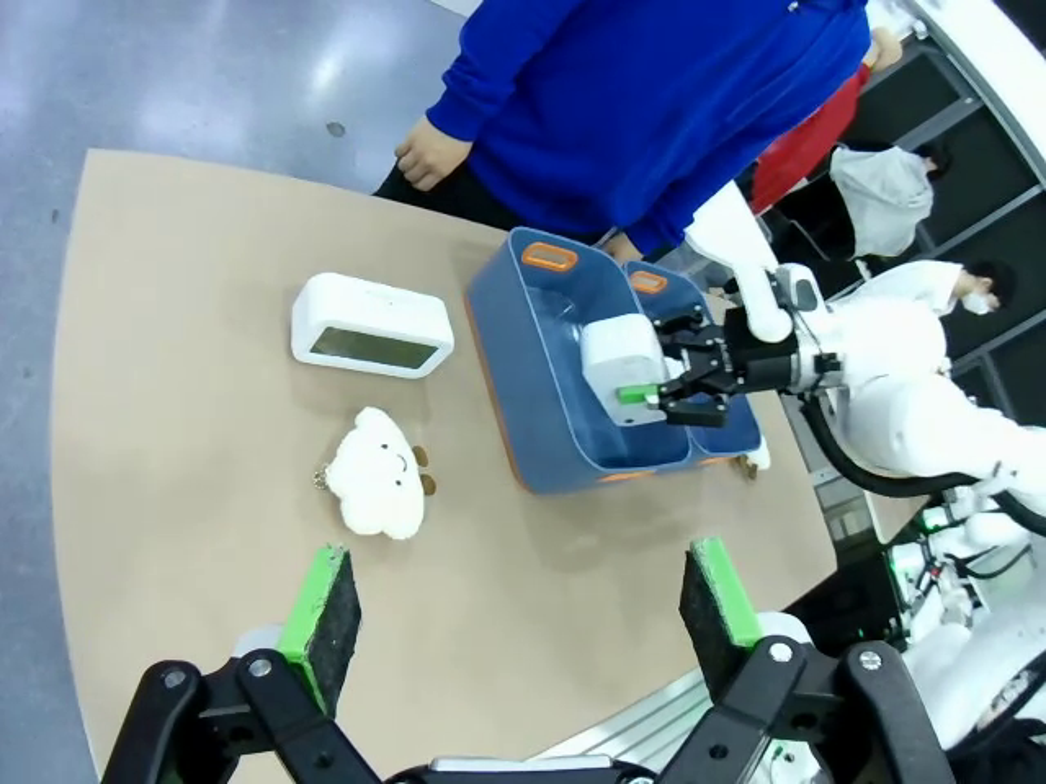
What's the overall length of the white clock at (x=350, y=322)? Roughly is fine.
About 14 centimetres, I think.
